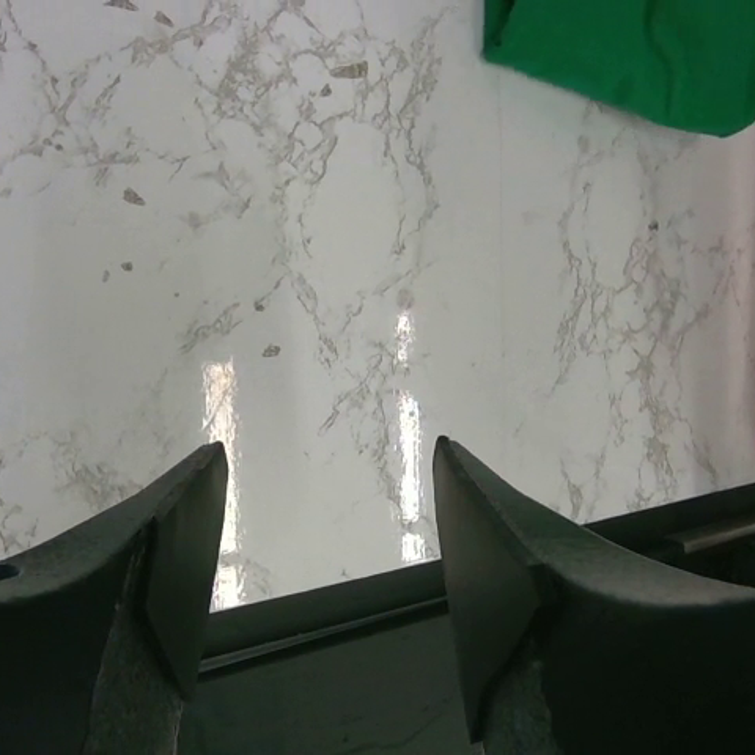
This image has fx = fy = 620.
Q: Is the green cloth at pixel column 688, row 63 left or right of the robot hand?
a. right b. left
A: a
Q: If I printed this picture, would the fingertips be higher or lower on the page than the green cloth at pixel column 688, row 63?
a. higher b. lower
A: b
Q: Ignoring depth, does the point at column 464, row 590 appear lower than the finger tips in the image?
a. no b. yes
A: b
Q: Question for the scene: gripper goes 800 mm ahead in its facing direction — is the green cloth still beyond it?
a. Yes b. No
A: b
